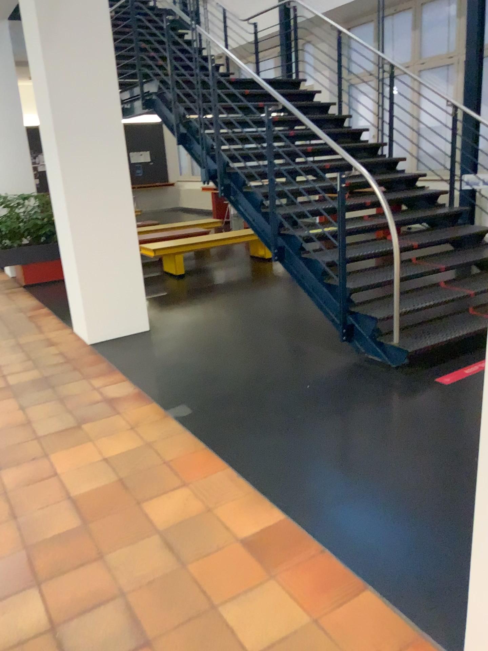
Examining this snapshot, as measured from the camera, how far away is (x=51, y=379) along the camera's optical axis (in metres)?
4.08

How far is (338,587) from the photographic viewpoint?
6.39 feet

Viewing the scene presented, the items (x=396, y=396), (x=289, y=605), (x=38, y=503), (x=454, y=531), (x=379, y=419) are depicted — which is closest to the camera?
(x=289, y=605)

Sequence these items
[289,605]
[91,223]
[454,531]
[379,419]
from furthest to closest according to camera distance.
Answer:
1. [91,223]
2. [379,419]
3. [454,531]
4. [289,605]

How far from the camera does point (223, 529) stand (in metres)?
2.30

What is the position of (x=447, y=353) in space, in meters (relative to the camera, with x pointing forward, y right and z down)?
(4.05, 1.54, 0.26)

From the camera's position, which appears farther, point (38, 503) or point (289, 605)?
point (38, 503)

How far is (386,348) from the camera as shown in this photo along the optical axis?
398cm

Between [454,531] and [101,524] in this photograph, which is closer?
[454,531]

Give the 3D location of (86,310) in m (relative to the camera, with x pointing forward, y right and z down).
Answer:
(4.78, -1.39, -0.07)

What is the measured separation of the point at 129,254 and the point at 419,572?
3683mm

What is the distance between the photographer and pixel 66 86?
14.4ft

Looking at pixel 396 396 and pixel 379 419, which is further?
pixel 396 396

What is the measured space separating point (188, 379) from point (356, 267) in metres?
1.65

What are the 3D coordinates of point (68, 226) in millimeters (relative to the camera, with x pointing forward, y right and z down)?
(4648, -1504, -794)

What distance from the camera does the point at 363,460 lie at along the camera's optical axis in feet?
8.98

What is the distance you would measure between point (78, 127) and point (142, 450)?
9.36ft

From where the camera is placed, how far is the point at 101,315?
16.0 feet

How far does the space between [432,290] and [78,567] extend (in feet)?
11.0

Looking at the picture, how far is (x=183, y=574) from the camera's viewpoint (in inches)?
80.7

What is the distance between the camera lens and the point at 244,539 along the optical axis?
87.8 inches

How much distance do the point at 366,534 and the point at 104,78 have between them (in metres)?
3.94

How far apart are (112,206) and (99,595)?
3.44 metres
